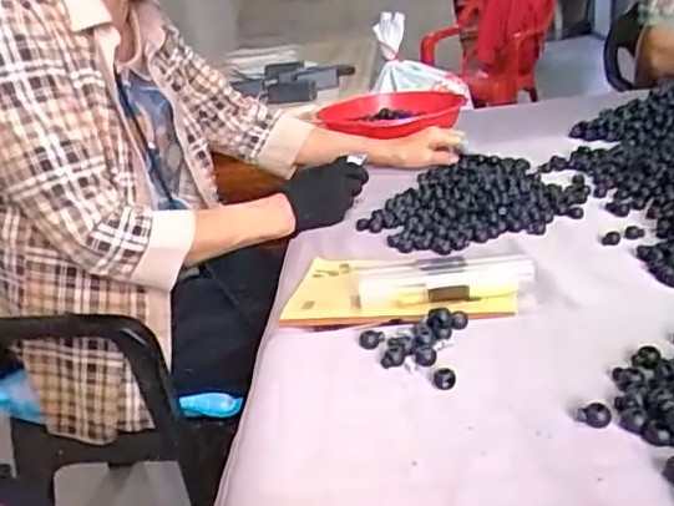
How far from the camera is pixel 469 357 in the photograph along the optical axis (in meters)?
0.533

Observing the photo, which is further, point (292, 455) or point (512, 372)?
point (512, 372)

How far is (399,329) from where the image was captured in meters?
0.572

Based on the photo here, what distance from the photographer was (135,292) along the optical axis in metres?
0.854

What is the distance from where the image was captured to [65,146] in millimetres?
748

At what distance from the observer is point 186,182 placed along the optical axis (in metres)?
1.048

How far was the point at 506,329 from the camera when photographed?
564 mm

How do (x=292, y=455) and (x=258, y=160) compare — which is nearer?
(x=292, y=455)

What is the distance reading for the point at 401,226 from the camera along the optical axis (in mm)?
846

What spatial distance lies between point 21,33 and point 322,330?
0.445 metres

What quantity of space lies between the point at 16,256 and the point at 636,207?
74.3 cm

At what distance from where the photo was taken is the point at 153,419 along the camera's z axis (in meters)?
0.859

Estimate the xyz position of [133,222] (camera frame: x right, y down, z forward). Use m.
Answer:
(-0.223, -0.034, 0.767)

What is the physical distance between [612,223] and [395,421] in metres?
0.459

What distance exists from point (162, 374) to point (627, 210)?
590 millimetres

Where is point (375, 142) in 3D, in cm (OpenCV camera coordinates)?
(5.9, -16.9, 107.0)

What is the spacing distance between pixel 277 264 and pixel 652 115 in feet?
2.216

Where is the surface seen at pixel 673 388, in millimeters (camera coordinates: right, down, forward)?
(212, 85, 439)

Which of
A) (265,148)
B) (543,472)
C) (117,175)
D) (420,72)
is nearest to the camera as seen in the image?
(543,472)

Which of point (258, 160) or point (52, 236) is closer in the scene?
point (52, 236)

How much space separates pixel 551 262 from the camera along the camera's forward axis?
0.703m

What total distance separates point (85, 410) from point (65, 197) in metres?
0.280

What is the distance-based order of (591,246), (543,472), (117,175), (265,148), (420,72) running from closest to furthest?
(543,472) < (591,246) < (117,175) < (265,148) < (420,72)
